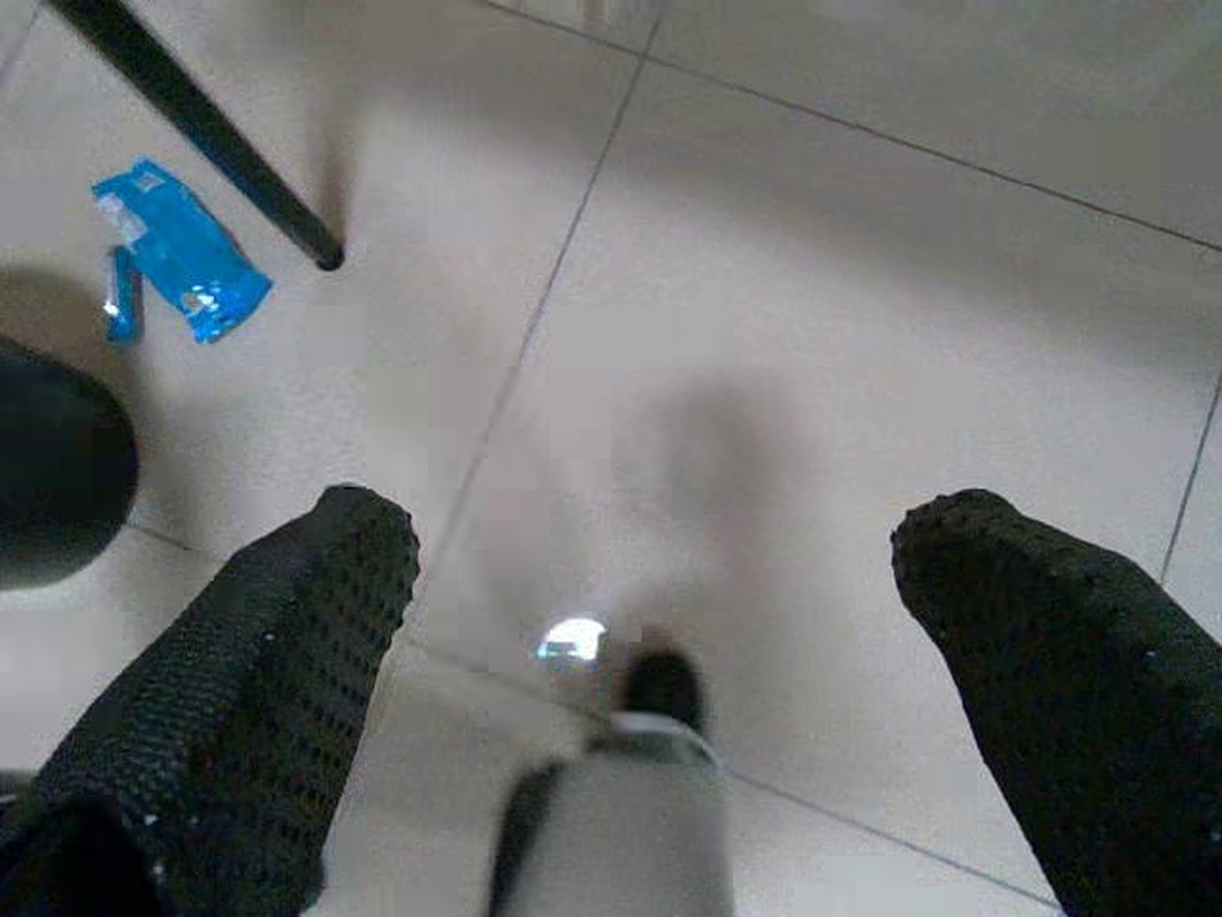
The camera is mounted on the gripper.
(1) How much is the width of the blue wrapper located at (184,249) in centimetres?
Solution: 7.0 cm
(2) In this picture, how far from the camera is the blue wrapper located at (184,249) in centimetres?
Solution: 61.4 cm
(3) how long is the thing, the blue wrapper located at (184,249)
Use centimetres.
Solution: 15.4 cm
